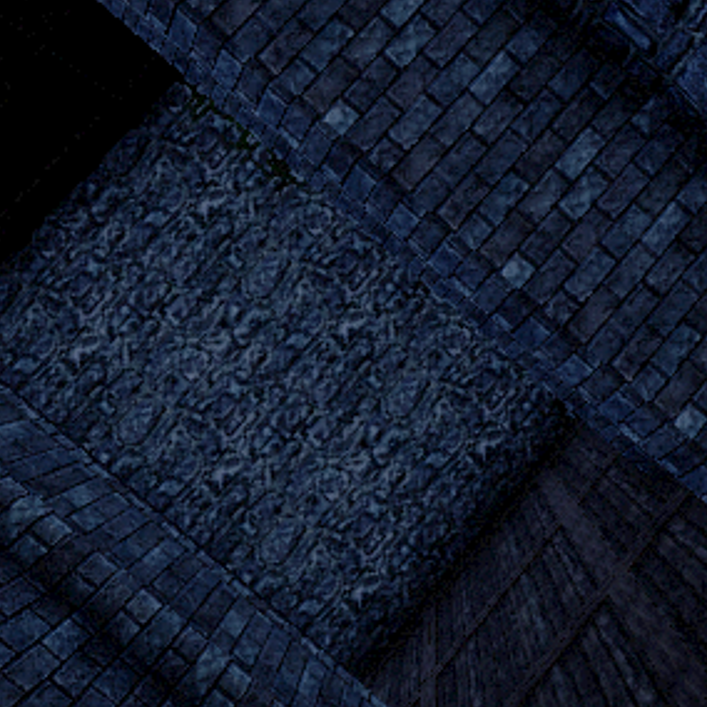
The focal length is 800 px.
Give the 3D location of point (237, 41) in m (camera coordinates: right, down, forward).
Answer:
(-0.70, -2.00, 5.15)

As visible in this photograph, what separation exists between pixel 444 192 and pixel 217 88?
5.22m

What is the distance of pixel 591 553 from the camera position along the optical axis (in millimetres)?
9308

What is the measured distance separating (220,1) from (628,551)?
664 cm

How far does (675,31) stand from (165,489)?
13.6 meters

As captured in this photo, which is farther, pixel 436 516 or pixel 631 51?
pixel 436 516

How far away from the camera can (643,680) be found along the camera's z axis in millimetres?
6458

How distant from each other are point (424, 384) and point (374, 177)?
10445mm

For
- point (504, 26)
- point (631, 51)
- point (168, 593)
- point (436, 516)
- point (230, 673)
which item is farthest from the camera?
point (436, 516)

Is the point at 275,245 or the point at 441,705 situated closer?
the point at 441,705

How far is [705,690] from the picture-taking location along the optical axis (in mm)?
5537

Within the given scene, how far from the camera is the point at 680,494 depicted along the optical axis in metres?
8.15

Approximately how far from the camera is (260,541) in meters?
15.8

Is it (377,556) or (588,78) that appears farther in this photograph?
(377,556)

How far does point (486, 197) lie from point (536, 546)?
761 centimetres

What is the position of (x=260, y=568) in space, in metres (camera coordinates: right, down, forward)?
(-1.54, 3.90, 15.81)

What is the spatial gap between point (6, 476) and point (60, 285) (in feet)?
35.8

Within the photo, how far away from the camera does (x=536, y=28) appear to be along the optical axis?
4941mm

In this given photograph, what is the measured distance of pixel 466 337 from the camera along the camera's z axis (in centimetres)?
1523

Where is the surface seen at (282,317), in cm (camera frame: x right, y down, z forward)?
(-120, -74, 1559)

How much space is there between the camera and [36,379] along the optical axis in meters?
16.1

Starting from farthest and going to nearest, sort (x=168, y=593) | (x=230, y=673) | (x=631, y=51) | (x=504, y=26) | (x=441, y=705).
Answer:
(x=441, y=705) > (x=168, y=593) > (x=230, y=673) > (x=504, y=26) > (x=631, y=51)

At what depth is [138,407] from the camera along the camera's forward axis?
627 inches
